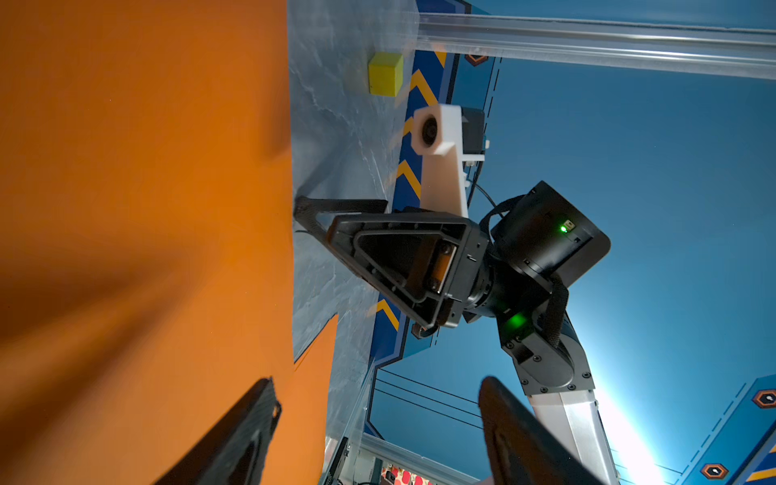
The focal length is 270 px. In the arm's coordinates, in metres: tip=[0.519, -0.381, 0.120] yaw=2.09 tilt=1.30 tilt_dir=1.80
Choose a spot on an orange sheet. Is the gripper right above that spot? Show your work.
Orange sheet: at (146, 255)
Spot straight below the gripper: (162, 321)
Gap right in the image ~ 0.010 m (measured parallel to the ground, though from here the point appears left of the landing spot)
Gap up in the image ~ 0.028 m
Image right, in the arm's axes = (cos(yaw), sin(yaw)) = (cos(2.09), sin(2.09)) = (-0.496, 0.868)
Image up, in the arm's axes = (-sin(yaw), cos(yaw)) = (-0.868, -0.496)
Move = gap right * image right + gap up * image up = 0.010 * (-0.496, 0.868) + 0.028 * (-0.868, -0.496) = (-0.029, -0.005) m
New position = tip + move = (0.519, -0.381) + (-0.029, -0.005) = (0.490, -0.386) m
Length of the move = sqrt((-0.029)**2 + (-0.005)**2) = 0.029 m
Lined up (within 0.02 m)? 0.029 >= 0.02, so no
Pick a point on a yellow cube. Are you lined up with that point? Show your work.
Yellow cube: at (386, 64)
Spot straight below the gripper: (162, 321)
Gap right in the image ~ 0.265 m
Gap up in the image ~ 0.035 m
Image right, in the arm's axes = (cos(yaw), sin(yaw)) = (cos(2.09), sin(2.09)) = (-0.496, 0.868)
Image up, in the arm's axes = (-sin(yaw), cos(yaw)) = (-0.868, -0.496)
Move = gap right * image right + gap up * image up = 0.265 * (-0.496, 0.868) + 0.035 * (-0.868, -0.496) = (-0.162, 0.213) m
New position = tip + move = (0.519, -0.381) + (-0.162, 0.213) = (0.357, -0.168) m
Length of the move = sqrt((-0.162)**2 + 0.213**2) = 0.268 m
Lined up (within 0.02 m)? 0.268 >= 0.02, so no
